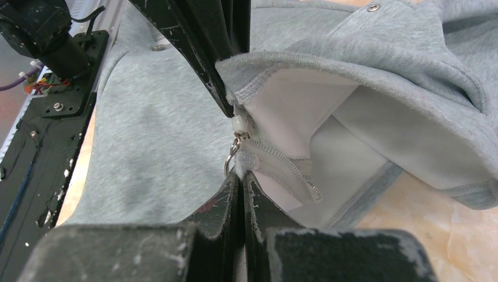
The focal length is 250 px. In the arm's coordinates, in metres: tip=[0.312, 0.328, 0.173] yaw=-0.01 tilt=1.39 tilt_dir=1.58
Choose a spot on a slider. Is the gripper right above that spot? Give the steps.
Slider: pixel (239, 126)
Where the gripper would land: (242, 177)
Offset right in the image ≈ 0.002 m
Offset up in the image ≈ 0.017 m
Image right, in the arm's axes = (cos(yaw), sin(yaw)) = (cos(-0.01), sin(-0.01)) = (1.000, -0.010)
Image up, in the arm's axes = (-sin(yaw), cos(yaw)) = (0.010, 1.000)
Move = offset right · image right + offset up · image up = 0.002 · (1.000, -0.010) + 0.017 · (0.010, 1.000) = (0.002, 0.017) m
Target = tip + move = (0.312, 0.328) + (0.002, 0.017) = (0.314, 0.345) m
Distance to move = √(0.002² + 0.017²) = 0.017 m
Lined up (within 0.02 m)? 0.017 < 0.02, so yes
